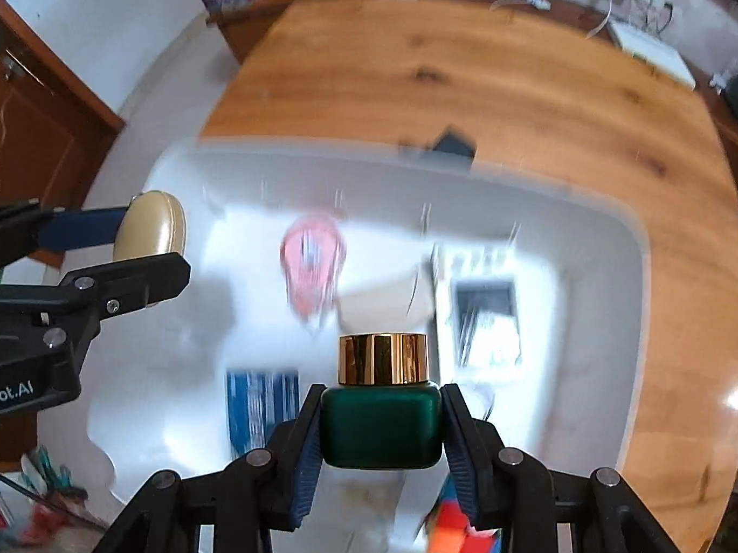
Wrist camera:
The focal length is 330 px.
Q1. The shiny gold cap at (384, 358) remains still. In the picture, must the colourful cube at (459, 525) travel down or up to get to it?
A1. up

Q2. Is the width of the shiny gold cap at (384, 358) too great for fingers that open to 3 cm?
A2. no

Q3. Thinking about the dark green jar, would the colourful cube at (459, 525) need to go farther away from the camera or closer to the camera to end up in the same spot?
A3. closer

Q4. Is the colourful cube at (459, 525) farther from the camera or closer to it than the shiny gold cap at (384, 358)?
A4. farther

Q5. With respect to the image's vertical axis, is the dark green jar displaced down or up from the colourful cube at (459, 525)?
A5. up

